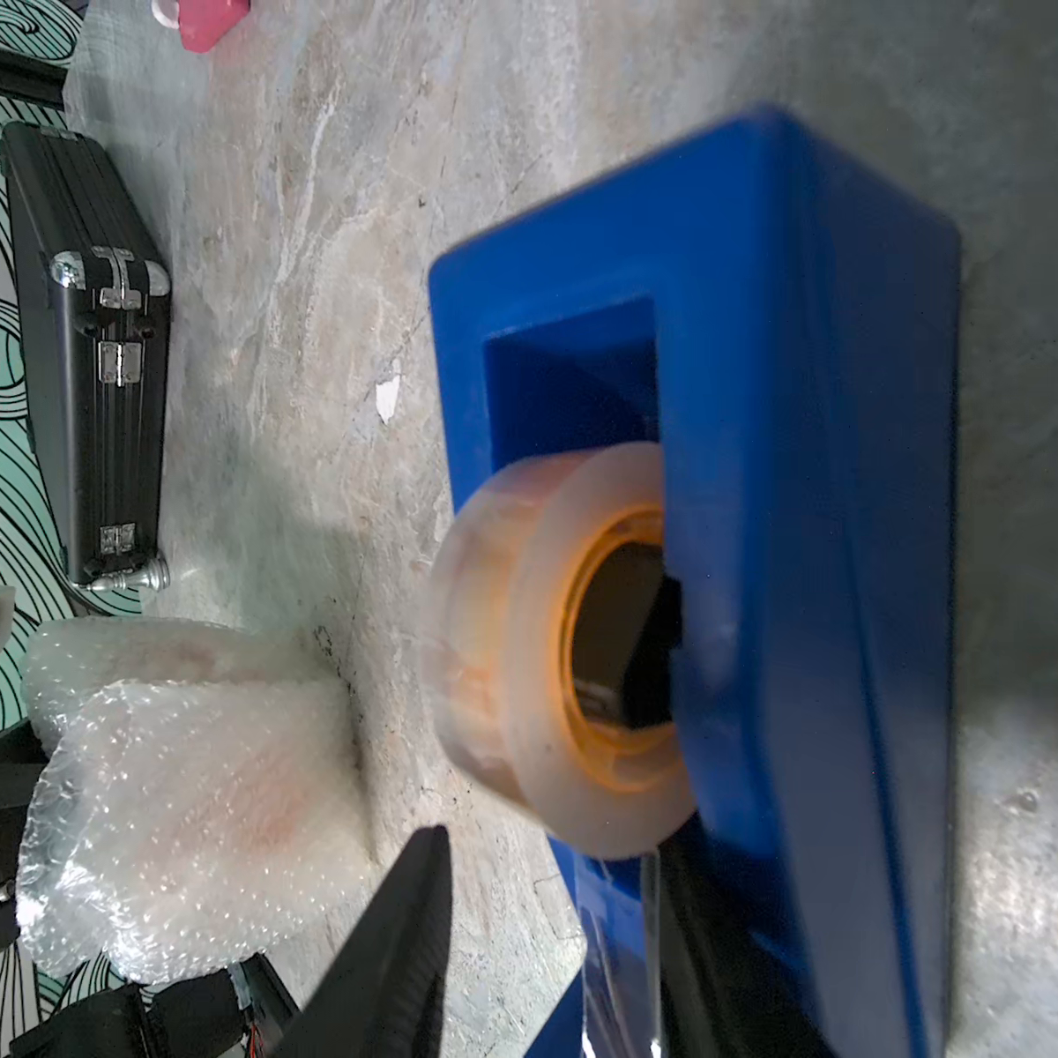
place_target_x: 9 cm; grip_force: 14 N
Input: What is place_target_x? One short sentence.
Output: The place_target_x value is 9 cm.
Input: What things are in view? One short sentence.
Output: I can see a blue tape dispenser with a roll of clear tape, a bubble-wrapped bundle, a black case, a small pink object and dark gripper fingers.
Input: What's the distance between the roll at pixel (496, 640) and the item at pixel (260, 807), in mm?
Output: The item at pixel (260, 807) lies at a distance from the roll at pixel (496, 640) of about 221 mm.
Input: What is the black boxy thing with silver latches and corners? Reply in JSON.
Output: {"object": "hard carrying case"}
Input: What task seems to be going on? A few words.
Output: Pulling tape from a dispenser
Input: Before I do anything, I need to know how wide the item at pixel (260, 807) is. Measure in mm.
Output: The width of the item at pixel (260, 807) is 137 mm.
